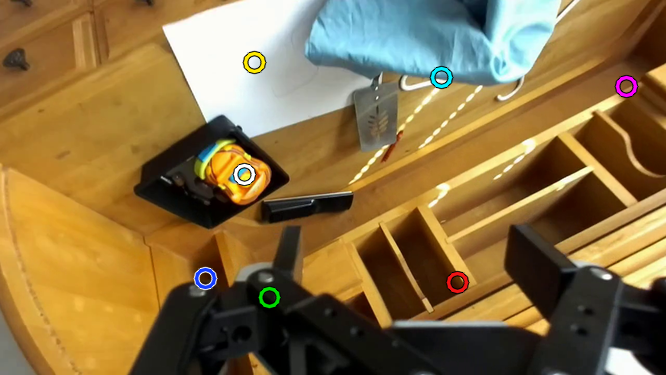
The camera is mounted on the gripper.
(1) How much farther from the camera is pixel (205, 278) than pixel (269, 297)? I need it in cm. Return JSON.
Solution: {"answer_cm": 68.3}
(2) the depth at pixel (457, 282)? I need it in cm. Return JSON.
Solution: {"answer_cm": 62.4}
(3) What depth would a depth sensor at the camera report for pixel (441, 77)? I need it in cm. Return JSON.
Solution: {"answer_cm": 41.0}
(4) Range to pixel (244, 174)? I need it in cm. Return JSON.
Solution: {"answer_cm": 55.9}
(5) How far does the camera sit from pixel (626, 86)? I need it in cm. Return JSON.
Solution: {"answer_cm": 81.5}
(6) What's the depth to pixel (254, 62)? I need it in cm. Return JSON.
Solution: {"answer_cm": 49.6}
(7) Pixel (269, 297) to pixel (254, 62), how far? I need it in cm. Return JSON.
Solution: {"answer_cm": 44.5}
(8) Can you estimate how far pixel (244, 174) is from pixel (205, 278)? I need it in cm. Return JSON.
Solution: {"answer_cm": 33.5}
